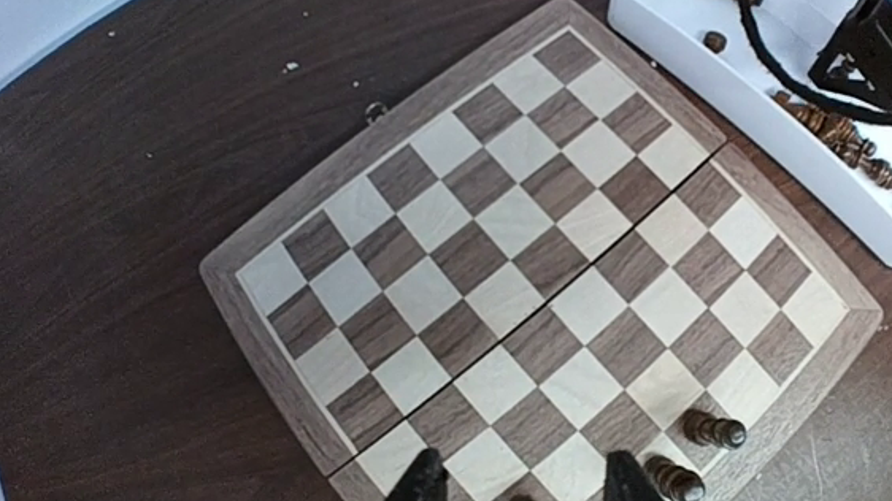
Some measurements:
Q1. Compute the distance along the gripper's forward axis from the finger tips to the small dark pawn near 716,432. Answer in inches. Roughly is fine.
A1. That'd be 3in.

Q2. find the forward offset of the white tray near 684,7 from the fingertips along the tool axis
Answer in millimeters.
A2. 323mm in the pointing direction.

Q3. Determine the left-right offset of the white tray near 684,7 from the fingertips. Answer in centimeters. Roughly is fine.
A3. Roughly 11cm to the right for the white tray near 684,7.

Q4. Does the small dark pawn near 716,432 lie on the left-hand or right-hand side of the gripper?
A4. Confirmed: right.

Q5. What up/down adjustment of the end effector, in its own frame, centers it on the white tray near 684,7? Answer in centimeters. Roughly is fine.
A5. The up/down offset of the white tray near 684,7 from the tool axis, in the gripper's own frame, is 7cm up.

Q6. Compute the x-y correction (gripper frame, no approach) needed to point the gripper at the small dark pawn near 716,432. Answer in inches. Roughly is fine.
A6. The sideways and vertical offset from the gripper's axis to the small dark pawn near 716,432 is 3in to the right and 4in down.

